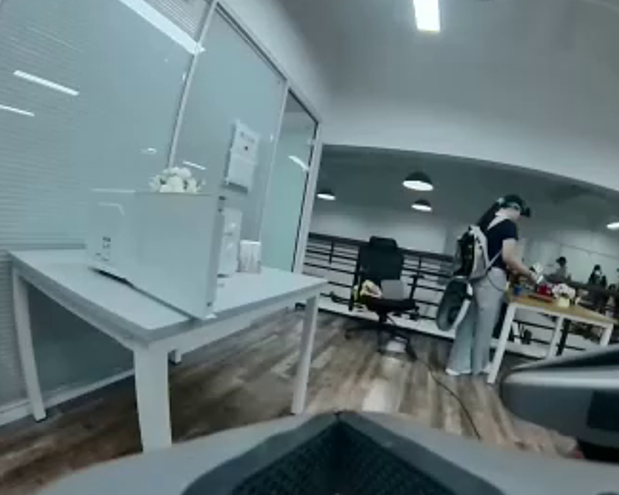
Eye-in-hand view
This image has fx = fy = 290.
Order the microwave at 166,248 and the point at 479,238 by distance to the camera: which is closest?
The microwave at 166,248 is in front.
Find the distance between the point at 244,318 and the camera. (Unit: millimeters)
Roughly 790 millimeters from the viewpoint.
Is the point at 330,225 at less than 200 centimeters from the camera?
No.
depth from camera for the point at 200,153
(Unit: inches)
Looks like 70.8 inches.
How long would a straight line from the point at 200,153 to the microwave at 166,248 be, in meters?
1.399 meters
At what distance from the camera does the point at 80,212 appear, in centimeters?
Roughly 115.1 centimeters.
